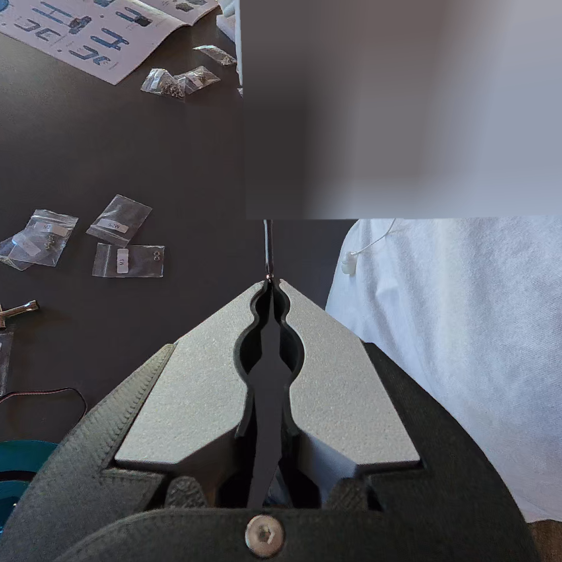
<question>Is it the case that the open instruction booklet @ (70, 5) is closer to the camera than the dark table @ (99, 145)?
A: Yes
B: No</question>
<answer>B</answer>
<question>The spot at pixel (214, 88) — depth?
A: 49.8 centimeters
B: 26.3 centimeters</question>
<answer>A</answer>
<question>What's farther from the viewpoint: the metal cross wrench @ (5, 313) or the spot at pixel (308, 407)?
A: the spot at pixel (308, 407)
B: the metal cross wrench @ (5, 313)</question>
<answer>B</answer>
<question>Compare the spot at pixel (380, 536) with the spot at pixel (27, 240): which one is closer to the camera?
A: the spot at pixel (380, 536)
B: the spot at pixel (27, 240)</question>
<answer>A</answer>
